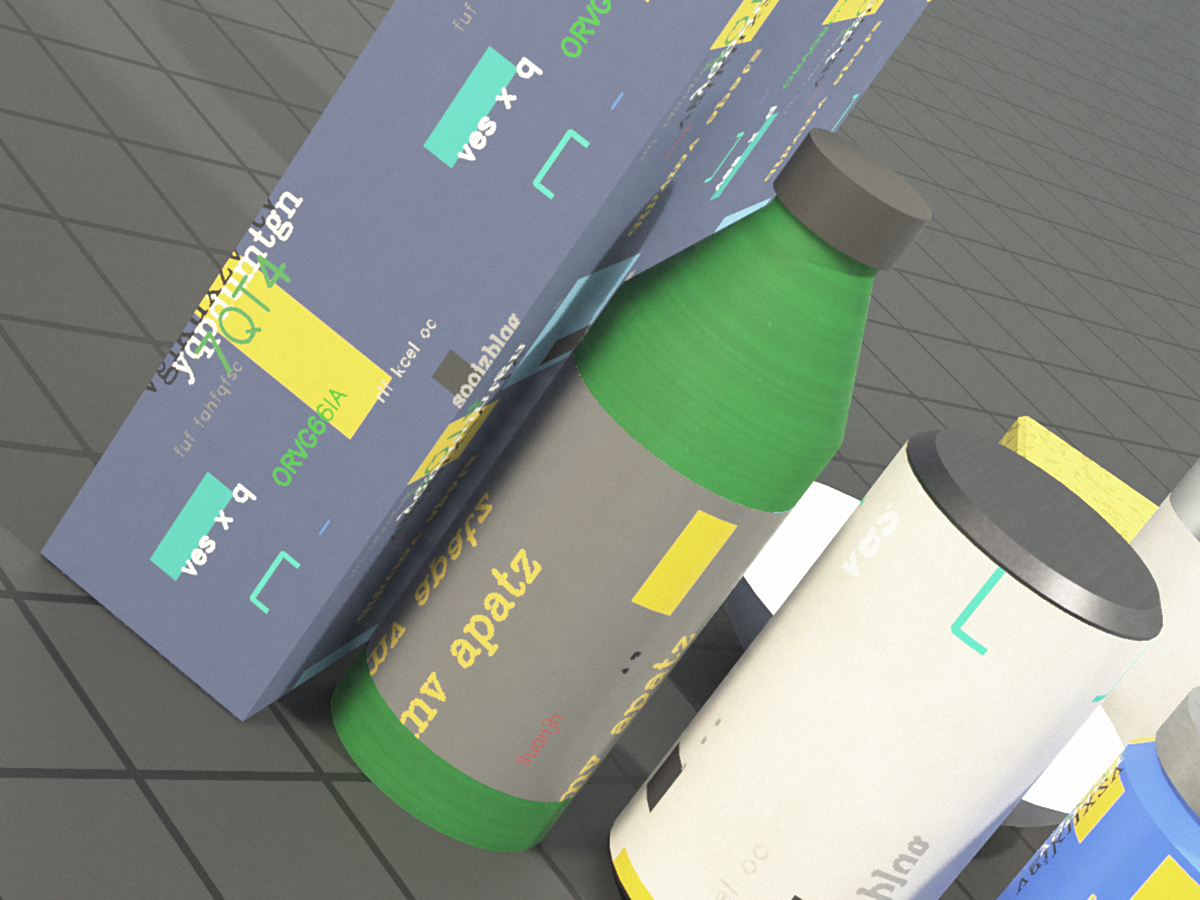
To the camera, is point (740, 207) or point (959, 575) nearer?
point (959, 575)

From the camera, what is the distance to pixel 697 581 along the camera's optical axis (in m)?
0.581

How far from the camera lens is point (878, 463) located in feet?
3.197

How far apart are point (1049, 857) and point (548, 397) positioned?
0.145 meters

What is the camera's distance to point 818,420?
22.47 inches

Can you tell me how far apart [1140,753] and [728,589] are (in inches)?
3.72

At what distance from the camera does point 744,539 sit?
580 mm

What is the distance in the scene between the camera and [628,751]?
0.684 metres

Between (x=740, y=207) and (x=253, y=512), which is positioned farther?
(x=740, y=207)

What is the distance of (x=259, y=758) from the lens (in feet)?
1.911

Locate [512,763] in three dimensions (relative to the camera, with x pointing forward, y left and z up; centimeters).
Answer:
(59.4, 1.8, -6.5)

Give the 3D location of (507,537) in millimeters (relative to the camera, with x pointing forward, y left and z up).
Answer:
(583, 19, -18)

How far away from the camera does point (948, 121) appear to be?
1.514 metres

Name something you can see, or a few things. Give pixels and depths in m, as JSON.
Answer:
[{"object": "bottle", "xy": [626, 507], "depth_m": 0.570}]

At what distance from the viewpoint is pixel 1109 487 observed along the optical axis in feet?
3.203

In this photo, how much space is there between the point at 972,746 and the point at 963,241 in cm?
75.1

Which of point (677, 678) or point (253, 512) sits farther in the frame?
point (677, 678)

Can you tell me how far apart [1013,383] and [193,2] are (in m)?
0.392
